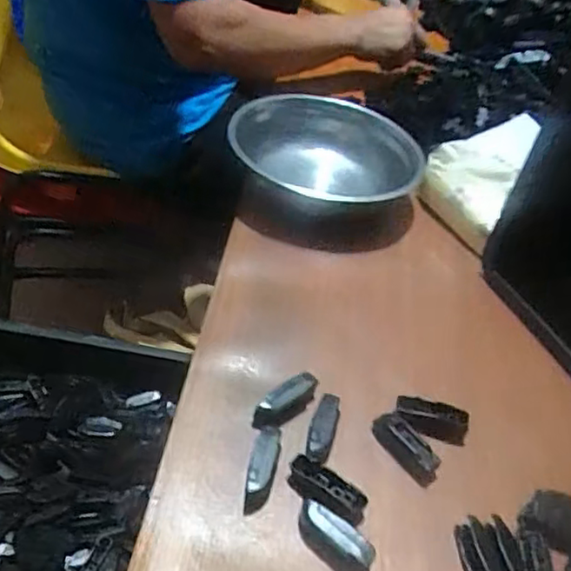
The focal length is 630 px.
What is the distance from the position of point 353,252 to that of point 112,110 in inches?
21.88

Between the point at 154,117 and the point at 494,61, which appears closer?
the point at 154,117

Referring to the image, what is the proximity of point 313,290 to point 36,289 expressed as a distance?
76.2 centimetres

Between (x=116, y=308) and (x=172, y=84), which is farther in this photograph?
(x=116, y=308)

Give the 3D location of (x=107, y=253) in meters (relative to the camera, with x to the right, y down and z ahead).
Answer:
(-0.317, -0.057, 1.127)

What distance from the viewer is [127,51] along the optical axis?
2.936 ft

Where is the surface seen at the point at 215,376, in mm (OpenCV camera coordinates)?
(-54, 71, 487)

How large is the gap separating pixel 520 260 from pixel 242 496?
0.380m

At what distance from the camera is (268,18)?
886mm

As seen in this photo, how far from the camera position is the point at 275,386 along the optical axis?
0.476 m

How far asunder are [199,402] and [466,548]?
210mm

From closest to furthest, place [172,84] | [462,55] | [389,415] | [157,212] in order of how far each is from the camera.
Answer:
[389,415], [172,84], [157,212], [462,55]

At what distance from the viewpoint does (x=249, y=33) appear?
2.869 ft

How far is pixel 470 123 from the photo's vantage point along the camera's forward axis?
0.853 m

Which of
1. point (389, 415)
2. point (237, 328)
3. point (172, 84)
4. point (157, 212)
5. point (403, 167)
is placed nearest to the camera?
point (389, 415)

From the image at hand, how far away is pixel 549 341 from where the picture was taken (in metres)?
0.589

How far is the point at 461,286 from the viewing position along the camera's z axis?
65.5 cm

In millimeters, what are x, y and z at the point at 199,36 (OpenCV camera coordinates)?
(-108, -313, 805)

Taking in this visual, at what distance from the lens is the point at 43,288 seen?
1.166m

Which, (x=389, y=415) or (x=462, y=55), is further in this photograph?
(x=462, y=55)

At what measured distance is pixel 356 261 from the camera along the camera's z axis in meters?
0.637

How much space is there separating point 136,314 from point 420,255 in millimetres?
674

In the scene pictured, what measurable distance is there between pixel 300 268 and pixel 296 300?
4.9 cm
